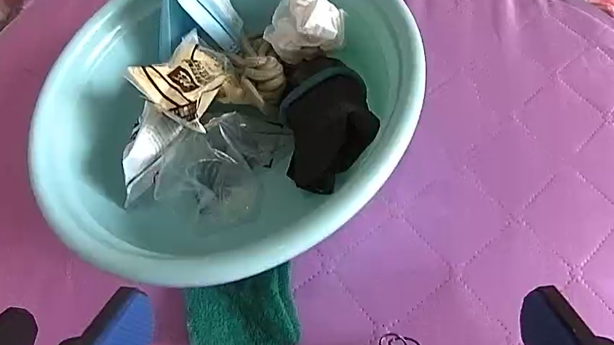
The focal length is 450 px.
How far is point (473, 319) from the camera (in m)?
0.262
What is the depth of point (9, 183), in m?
0.349
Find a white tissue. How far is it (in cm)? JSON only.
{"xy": [305, 29], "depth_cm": 28.1}
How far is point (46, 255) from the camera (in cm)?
31.5
